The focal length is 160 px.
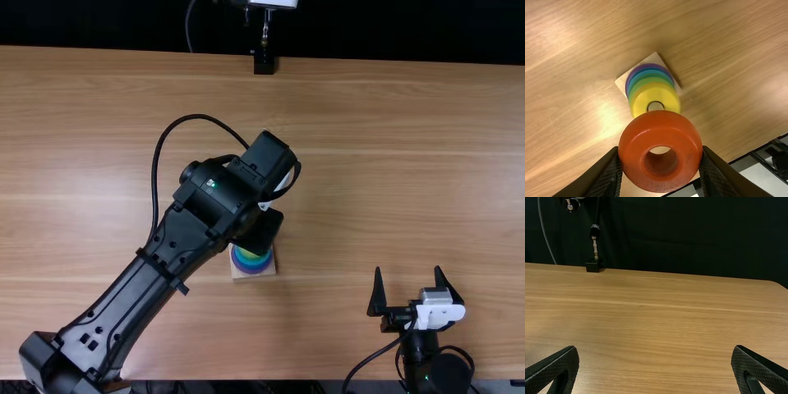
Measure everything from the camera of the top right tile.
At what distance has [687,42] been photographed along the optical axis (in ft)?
0.91

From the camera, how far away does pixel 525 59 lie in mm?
258

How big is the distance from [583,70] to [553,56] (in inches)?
2.05

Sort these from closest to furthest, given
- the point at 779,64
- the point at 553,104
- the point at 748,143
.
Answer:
the point at 553,104 → the point at 779,64 → the point at 748,143

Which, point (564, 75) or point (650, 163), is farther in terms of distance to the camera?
point (564, 75)

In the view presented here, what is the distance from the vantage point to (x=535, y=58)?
259 mm

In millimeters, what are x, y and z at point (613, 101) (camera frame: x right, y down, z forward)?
(-79, 8, 288)

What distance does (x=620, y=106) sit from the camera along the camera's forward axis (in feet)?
0.95

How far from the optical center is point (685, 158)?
0.08 meters

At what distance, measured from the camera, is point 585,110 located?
0.29 metres

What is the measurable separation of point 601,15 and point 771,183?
1.612 ft

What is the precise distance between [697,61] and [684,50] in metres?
0.03

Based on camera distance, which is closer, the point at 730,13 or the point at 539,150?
the point at 730,13

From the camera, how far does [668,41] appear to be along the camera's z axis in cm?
27.3

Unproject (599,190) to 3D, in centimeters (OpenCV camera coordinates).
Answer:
(-2.0, 3.1, 5.4)

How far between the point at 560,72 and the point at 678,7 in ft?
0.73

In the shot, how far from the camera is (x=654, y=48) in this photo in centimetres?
27.4

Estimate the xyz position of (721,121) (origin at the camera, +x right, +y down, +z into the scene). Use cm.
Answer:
(12.5, 4.8, 31.7)

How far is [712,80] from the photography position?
0.30 meters

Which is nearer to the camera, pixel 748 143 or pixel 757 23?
pixel 757 23

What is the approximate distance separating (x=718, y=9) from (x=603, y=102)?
0.26 meters

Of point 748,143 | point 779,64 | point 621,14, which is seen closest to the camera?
point 621,14

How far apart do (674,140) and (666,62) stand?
22.0 cm
